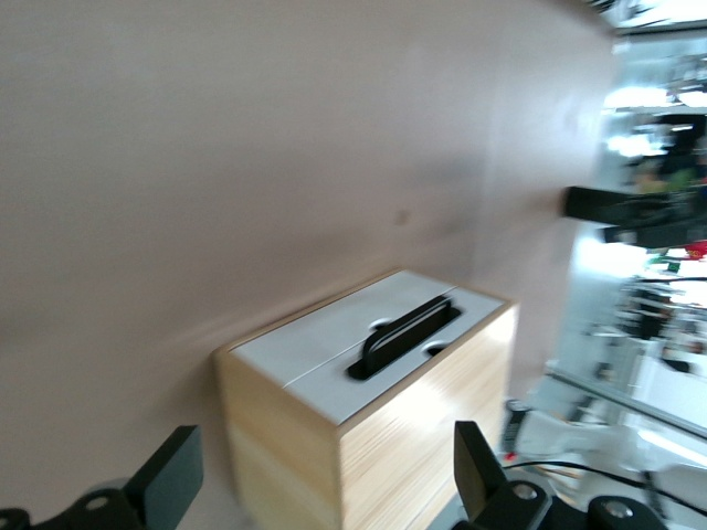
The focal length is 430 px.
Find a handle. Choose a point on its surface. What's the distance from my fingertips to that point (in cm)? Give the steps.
Where the fingertips would meet: at (330, 431), depth ≈ 16.4 cm
Handle: at (405, 331), depth ≈ 49.3 cm
Forward = object depth - fingertip depth = 49.3 - 16.4 = 32.9 cm
Right of the fingertips ≈ 6.6 cm
Down from the fingertips ≈ 0.9 cm
Total distance = √(forward² + right² + down²) = √(32.9² + 6.6² + 0.9²) = 33.6 cm
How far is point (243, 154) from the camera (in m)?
0.46
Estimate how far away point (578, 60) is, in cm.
109.8
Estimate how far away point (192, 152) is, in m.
0.42
